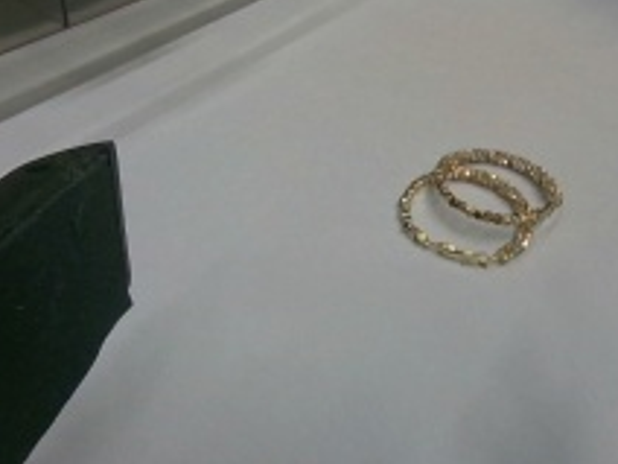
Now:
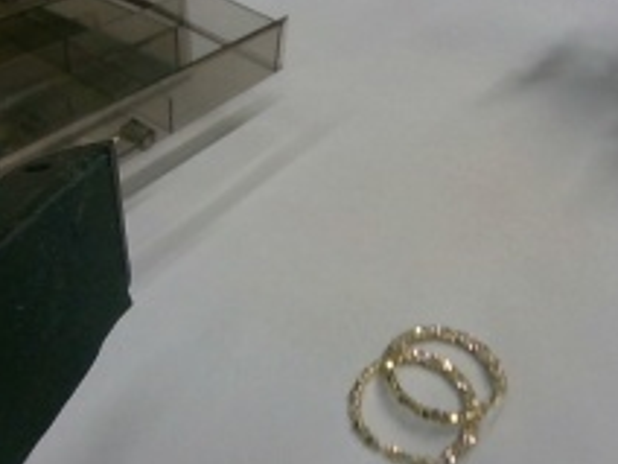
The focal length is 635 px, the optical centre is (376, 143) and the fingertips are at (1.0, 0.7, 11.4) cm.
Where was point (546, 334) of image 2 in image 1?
[604, 163]
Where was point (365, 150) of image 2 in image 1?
[411, 12]
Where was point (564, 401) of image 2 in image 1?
out of view
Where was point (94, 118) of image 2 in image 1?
out of view
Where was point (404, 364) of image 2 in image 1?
[454, 179]
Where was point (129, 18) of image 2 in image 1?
out of view
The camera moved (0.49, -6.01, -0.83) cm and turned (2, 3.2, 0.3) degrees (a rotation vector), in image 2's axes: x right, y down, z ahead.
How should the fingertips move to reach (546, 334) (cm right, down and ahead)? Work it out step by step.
Same point in image 1: (604, 163)
Lens distortion: small
Without the rotation = (604, 163) rotated by (-2, -3.2, -0.3) degrees = (565, 184)
Parallax in y = 184 - 334 = -150 px
Pixels from centre = 184 - 143 = 41 px
Depth = (focal length · move down - pixels from centre · move ahead) / parallax = (635 · (-6.01) - 41 · (-0.83)) / (-150) = (-3816.35 - (-34.03)) / (-150) = -3782.32 / (-150) = 25.2 cm
Right of the camera = (x - centre x) · depth / focal length = (546 - 376) · 25.2 / 635 = 6.7 cm
Down from the camera = (y - centre y) · depth / focal length = (334 - 143) · 25.2 / 635 = 7.6 cm
From the fingertips = (right, down, depth) - fingertips = (6.7, 7.6, 25.2) - (1.0, 0.7, 11.4) = (5.7, 6.9, 13.8) cm
Is that point where the fingertips would close? no
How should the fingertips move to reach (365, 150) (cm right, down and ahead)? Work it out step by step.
Same point in image 1: (411, 12)
Lens distortion: small
Without the rotation = (411, 12) rotated by (-2, -3.2, -0.3) degrees = (375, 35)
Parallax in y = 35 - 150 = -115 px
Pixels from centre = 35 - 143 = -108 px
Depth = (focal length · move down - pixels from centre · move ahead) / parallax = (635 · (-6.01) - (-108) · (-0.83)) / (-115) = (-3816.35 - 89.64) / (-115) = -3905.99 / (-115) = 34.0 cm
Right of the camera = (x - centre x) · depth / focal length = (365 - 376) · 34.0 / 635 = -0.6 cm
Down from the camera = (y - centre y) · depth / focal length = (150 - 143) · 34.0 / 635 = 0.4 cm
From the fingertips = (right, down, depth) - fingertips = (-0.6, 0.4, 34.0) - (1.0, 0.7, 11.4) = (-1.6, -0.3, 22.6) cm
Is that point where the fingertips would close? no
